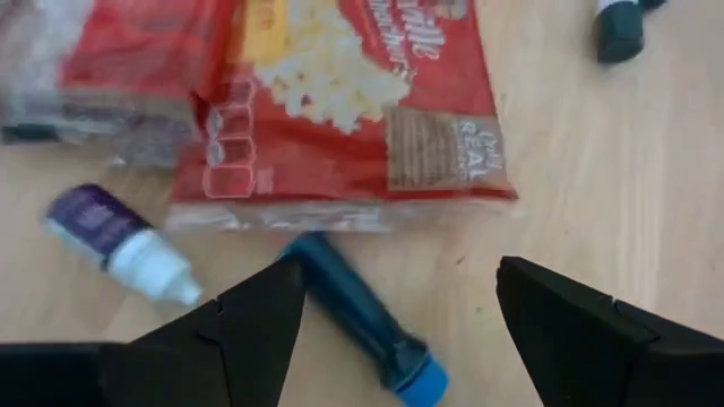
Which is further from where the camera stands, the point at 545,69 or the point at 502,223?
the point at 545,69

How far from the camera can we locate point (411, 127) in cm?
11.7

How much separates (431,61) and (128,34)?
3.72 inches

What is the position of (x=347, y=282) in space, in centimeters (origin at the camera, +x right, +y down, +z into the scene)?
(-0.5, 2.5, 11.9)

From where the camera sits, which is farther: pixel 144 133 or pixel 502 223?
pixel 502 223

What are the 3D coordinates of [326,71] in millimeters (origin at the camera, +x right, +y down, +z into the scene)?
(-12, -43, 117)

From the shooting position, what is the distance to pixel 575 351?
72 mm

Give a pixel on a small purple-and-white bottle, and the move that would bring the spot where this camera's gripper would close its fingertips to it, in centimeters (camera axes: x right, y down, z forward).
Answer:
[119,244], offset (-8.1, -0.7, -0.4)

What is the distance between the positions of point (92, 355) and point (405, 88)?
10.8 cm

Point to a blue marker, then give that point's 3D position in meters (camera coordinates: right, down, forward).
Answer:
(356, 322), at (-0.002, 0.037, 0.117)

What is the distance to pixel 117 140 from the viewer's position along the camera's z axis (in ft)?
0.360

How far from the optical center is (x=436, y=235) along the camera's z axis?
0.140m

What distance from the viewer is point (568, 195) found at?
0.156m

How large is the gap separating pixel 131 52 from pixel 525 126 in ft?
0.494

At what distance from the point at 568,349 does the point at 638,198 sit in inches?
4.88

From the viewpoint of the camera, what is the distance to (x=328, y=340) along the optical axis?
0.403ft

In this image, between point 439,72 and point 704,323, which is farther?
point 704,323

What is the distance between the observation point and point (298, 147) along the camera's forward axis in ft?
0.361

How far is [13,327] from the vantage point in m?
0.109
